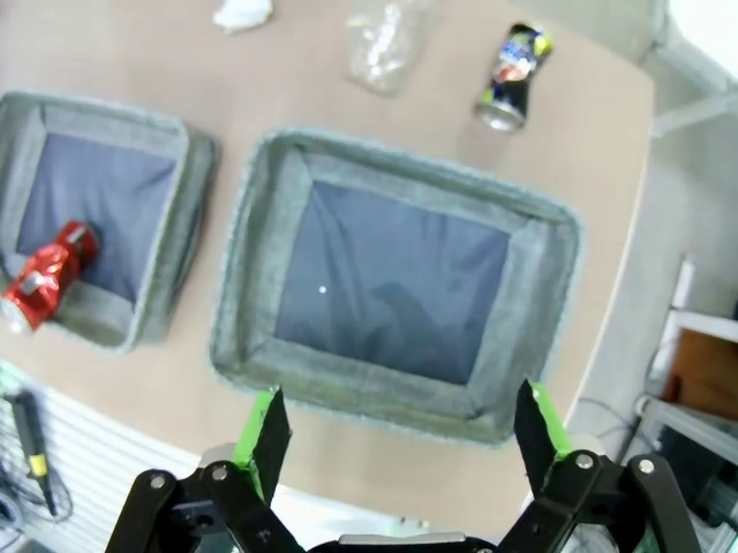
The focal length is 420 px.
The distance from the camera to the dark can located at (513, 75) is 34.8 cm.
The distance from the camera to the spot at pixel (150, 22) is 38.1 cm.
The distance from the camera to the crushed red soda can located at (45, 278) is 31.9 cm.
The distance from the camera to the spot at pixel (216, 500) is 8.6 cm.
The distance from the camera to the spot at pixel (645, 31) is 120.0 cm.
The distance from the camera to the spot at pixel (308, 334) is 40.9 cm.
